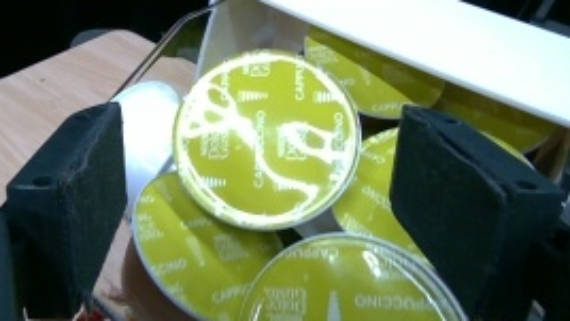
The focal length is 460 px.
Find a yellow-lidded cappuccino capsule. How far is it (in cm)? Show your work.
Pixel: (266, 124)
Endpoints: (190, 90), (342, 192)
Apparent size = √((342 − 190)² + (192 − 90)²) = 183 px
Physical size ≈ 5.2 cm
Depth = focal length × physical size ÷ apparent size = 460 × 5.2 ÷ 183 = 13.1 cm
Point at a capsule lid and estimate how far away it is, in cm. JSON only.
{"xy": [351, 313], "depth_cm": 10.6}
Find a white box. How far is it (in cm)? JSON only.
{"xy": [532, 69], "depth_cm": 14.8}
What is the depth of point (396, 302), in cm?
10.4
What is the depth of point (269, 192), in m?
0.12
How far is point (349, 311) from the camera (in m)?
0.11
